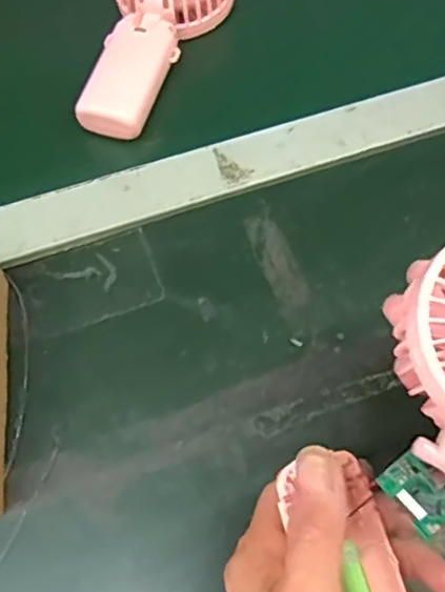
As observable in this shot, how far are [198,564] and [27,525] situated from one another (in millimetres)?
88

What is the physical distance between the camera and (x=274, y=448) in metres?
0.343

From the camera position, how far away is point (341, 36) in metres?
0.758

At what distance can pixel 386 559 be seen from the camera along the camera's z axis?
0.280 metres

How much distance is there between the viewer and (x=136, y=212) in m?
0.407

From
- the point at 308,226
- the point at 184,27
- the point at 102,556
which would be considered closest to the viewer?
the point at 102,556

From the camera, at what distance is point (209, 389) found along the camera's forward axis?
35.8cm

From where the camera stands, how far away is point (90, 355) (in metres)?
0.365

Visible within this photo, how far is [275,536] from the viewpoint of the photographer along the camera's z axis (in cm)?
26.6

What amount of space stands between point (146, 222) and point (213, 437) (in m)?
0.140

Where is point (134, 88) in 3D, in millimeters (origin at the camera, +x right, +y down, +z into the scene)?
(-59, -138, 435)

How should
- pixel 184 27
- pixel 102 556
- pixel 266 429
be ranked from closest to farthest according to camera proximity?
1. pixel 102 556
2. pixel 266 429
3. pixel 184 27

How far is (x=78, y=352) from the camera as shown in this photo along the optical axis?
1.200 feet

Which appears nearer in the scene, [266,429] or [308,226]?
[266,429]

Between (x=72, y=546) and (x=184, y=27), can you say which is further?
(x=184, y=27)

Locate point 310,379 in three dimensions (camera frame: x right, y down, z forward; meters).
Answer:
(0.049, 0.046, 0.359)

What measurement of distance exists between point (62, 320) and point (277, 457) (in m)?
0.145

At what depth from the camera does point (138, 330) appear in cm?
37.2

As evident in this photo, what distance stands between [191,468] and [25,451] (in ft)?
0.286

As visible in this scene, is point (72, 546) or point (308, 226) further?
point (308, 226)

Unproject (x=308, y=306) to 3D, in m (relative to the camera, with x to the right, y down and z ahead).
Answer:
(0.050, 0.006, 0.379)

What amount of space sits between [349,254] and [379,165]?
0.068 m

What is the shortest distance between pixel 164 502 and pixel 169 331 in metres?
0.095
